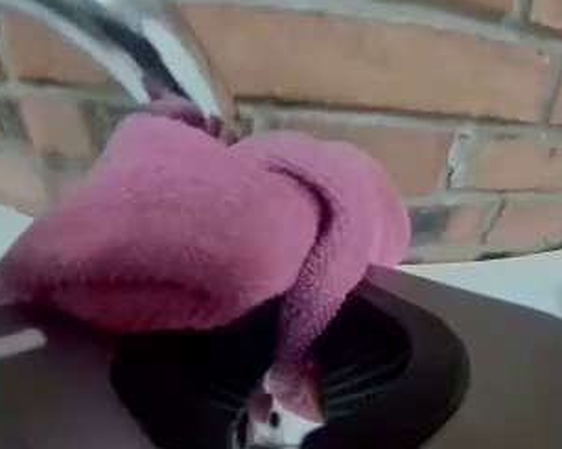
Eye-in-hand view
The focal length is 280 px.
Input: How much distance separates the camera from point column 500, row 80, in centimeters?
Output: approximately 11.8 cm
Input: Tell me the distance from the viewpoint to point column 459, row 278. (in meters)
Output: approximately 0.249 m
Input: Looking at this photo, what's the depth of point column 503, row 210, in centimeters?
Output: approximately 20.1 cm
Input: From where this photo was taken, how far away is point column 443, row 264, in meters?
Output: approximately 0.252 m
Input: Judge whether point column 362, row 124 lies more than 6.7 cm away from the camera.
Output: yep
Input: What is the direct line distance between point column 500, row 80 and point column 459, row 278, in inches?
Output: approximately 7.6 in
